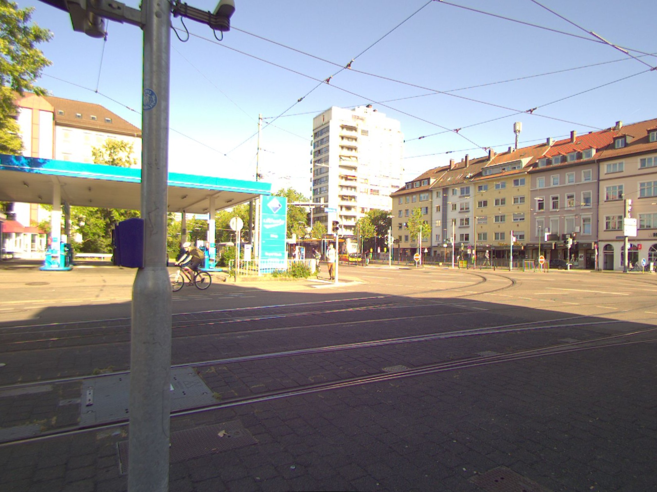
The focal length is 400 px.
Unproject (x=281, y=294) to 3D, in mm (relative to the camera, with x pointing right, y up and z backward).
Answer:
(-1443, -1452, -12519)

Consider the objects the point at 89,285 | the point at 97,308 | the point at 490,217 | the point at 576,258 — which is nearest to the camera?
the point at 97,308

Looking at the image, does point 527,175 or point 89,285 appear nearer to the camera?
point 89,285

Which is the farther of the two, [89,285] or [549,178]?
[549,178]

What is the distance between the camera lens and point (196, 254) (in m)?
14.9

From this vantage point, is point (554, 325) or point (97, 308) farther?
point (97, 308)

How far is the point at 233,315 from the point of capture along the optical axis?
26.5 feet

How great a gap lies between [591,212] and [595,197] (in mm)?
2042

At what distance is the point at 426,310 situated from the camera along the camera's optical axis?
9.18 m

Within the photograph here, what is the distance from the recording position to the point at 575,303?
36.2ft

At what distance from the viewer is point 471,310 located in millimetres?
9155

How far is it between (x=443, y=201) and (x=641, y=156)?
3248 cm

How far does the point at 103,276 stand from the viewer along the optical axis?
17242 millimetres

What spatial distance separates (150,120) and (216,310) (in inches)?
287

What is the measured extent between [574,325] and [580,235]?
5793 centimetres

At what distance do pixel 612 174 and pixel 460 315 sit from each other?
5743cm

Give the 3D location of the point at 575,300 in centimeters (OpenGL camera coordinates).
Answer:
(709, -152, -1161)

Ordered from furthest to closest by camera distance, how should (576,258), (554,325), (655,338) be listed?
(576,258), (554,325), (655,338)

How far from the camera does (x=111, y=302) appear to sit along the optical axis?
10.6 m

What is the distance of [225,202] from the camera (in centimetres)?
3086

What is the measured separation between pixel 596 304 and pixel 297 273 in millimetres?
12445

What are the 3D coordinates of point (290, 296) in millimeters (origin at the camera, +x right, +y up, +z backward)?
(-1113, -1410, -11665)

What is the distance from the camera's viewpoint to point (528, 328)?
725cm
